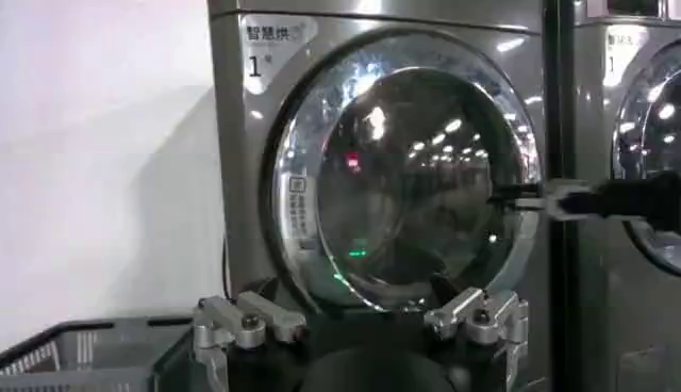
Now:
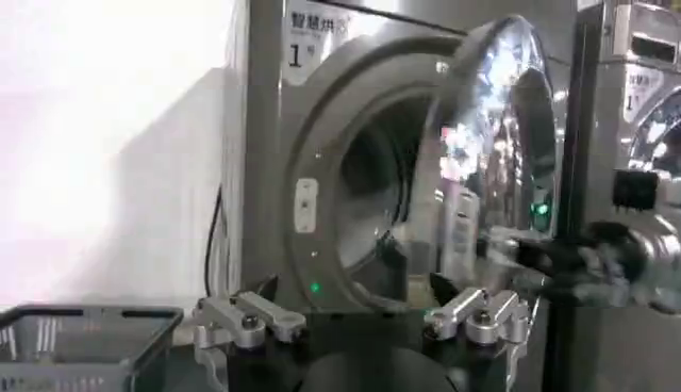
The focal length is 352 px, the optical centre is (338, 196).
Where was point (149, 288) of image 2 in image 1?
[174, 301]
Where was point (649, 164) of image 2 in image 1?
[643, 124]
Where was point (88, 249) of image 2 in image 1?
[116, 271]
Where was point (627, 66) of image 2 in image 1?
[604, 27]
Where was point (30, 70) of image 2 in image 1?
[48, 114]
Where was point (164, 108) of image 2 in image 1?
[169, 132]
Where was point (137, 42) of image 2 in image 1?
[138, 74]
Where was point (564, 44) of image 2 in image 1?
[532, 15]
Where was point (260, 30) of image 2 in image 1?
[220, 48]
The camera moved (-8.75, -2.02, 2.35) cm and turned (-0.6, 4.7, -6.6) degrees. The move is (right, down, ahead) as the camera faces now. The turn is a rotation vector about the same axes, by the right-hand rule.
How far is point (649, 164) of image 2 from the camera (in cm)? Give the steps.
In image 1: (643, 124)
Lens distortion: small
Without the rotation = (643, 124) rotated by (0.6, -4.7, 6.6) degrees = (602, 157)
Parallax in x = 602 − 649 = -47 px
Pixels from centre = 602 − 338 = 264 px
Depth = (focal length × move right − pixels from centre × move ahead) ÷ parallax = (352 × (-8.75) − 264 × 2.35) ÷ (-47) = (-3080 − 620.4) ÷ (-47) = -3700.4 ÷ (-47) = 78.7 cm
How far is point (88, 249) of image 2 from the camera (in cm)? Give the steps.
In image 1: (116, 271)
Lens distortion: small
Without the rotation = (116, 271) rotated by (0.6, -4.7, 6.6) degrees = (66, 242)
Parallax in x = 66 − 88 = -22 px
Pixels from centre = 66 − 338 = -272 px
Depth = (focal length × move right − pixels from centre × move ahead) ÷ parallax = (352 × (-8.75) − (-272) × 2.35) ÷ (-22) = (-3080 − (-639.2)) ÷ (-22) = -2440.8 ÷ (-22) = 110.9 cm
